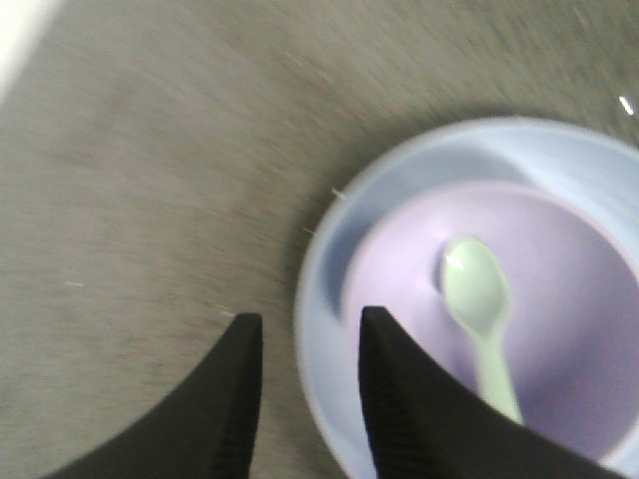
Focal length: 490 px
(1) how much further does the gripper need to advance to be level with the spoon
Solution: 14.1 cm.
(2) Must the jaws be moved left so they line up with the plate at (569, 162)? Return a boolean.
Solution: False
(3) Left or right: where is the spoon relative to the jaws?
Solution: Right.
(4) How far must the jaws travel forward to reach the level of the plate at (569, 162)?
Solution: 15.1 cm.
